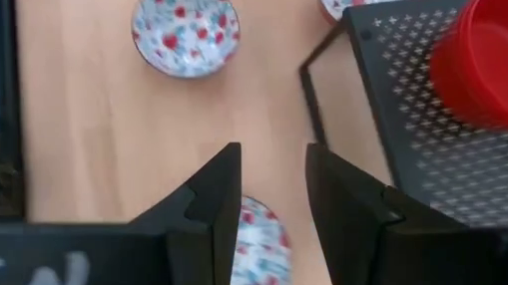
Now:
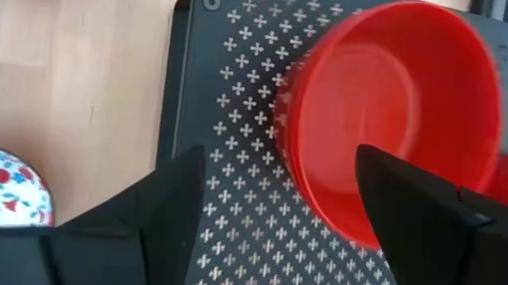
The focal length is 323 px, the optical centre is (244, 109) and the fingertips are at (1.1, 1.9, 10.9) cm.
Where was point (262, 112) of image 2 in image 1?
[425, 90]
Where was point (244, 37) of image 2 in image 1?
[392, 48]
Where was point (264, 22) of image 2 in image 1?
[400, 36]
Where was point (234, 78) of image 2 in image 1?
[397, 74]
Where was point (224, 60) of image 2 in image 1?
[386, 65]
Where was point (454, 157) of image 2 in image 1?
out of view
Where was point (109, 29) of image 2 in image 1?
[262, 99]
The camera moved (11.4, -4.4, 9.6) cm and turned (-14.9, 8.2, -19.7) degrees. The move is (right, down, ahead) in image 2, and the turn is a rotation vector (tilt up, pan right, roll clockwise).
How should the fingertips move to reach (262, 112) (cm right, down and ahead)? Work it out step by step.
In image 1: (425, 90)
Lens distortion: small
Without the rotation = (425, 90) rotated by (14.9, -8.2, 19.7) degrees = (383, 62)
Disparity in x = 383 - 262 = 121 px
Pixels from centre = 383 - 244 = 139 px
Depth = (focal length * move right - pixels from centre * move ahead) / disparity = (323 * 11.4 - 139 * 9.6) / 121 = (3682.2 - 1334.4) / 121 = 2347.8 / 121 = 19.4 cm
Right of the camera = (x - centre x) * depth / focal length = (262 - 244) * 19.4 / 323 = 1.1 cm
Down from the camera = (y - centre y) * depth / focal length = (112 - 109) * 19.4 / 323 = 0.2 cm
Offset = (right, down, depth) - fingertips = (1.1, 0.2, 19.4) - (1.1, 1.9, 10.9) = (0.0, -1.7, 8.5) cm
Would closing now pinch that exact spot? no
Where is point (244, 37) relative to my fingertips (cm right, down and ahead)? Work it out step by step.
In image 1: (392, 48)
Lens distortion: small
Without the rotation = (392, 48) rotated by (14.9, -8.2, 19.7) degrees = (373, 11)
Disparity in x = 373 - 244 = 129 px
Pixels from centre = 373 - 244 = 129 px
Depth = (focal length * move right - pixels from centre * move ahead) / disparity = (323 * 11.4 - 129 * 9.6) / 129 = (3682.2 - 1238.4) / 129 = 2443.8 / 129 = 18.9 cm
Right of the camera = (x - centre x) * depth / focal length = (244 - 244) * 18.9 / 323 = 0.0 cm
Down from the camera = (y - centre y) * depth / focal length = (37 - 109) * 18.9 / 323 = -4.2 cm
Offset = (right, down, depth) - fingertips = (0.0, -4.2, 18.9) - (1.1, 1.9, 10.9) = (-1.1, -6.1, 8.0) cm
Would closing now pinch that exact spot? no
